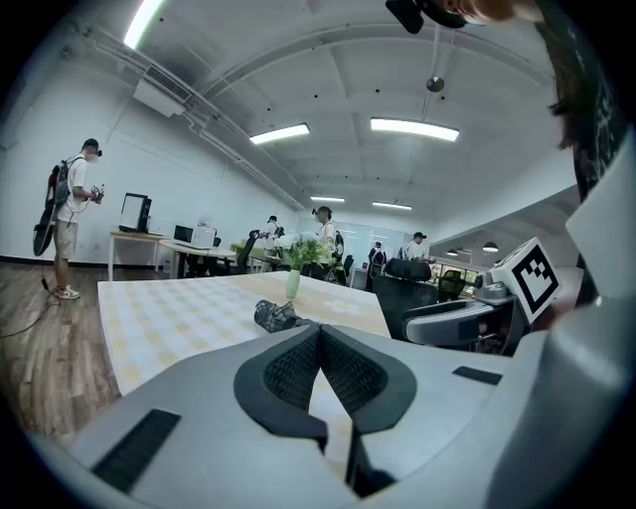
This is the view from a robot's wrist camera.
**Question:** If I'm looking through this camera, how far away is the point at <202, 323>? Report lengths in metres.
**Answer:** 0.305

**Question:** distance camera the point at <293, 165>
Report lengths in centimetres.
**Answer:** 505.0

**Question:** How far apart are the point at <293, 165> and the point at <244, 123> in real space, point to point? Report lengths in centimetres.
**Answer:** 236.6

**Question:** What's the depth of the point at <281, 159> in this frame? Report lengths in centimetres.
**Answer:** 470.8

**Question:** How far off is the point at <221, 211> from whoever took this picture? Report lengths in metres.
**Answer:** 3.687

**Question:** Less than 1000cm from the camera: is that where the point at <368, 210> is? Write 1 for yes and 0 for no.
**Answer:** 1

